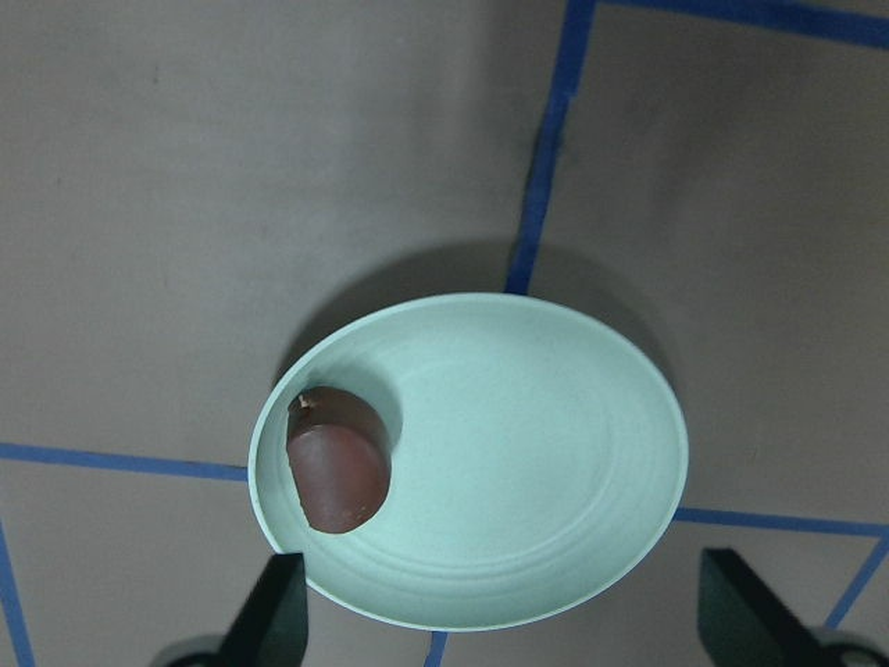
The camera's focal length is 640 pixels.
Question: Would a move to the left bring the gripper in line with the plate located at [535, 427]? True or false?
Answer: false

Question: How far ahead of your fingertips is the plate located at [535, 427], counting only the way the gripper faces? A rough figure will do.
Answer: 15 centimeters or so.

